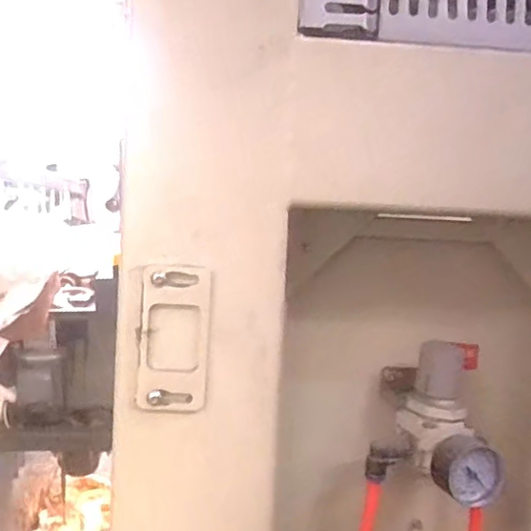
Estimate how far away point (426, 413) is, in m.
0.382
